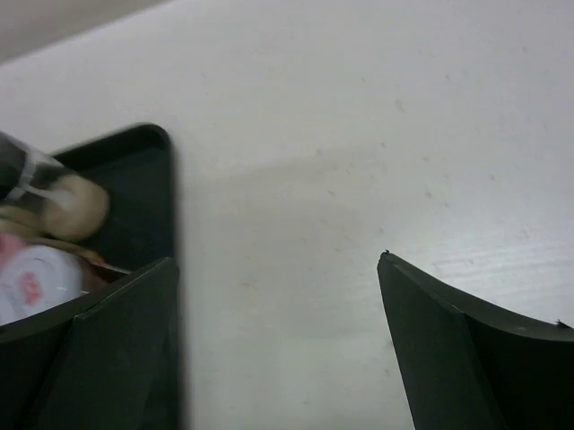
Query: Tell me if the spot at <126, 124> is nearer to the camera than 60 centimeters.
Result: yep
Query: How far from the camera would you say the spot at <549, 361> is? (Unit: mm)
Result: approximately 51 millimeters
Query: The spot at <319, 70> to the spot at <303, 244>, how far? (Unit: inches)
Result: approximately 6.7 inches
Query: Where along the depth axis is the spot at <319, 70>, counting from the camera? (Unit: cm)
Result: approximately 33.0 centimeters
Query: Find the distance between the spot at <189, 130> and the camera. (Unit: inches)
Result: approximately 13.8 inches
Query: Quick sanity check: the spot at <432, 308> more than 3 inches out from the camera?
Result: yep
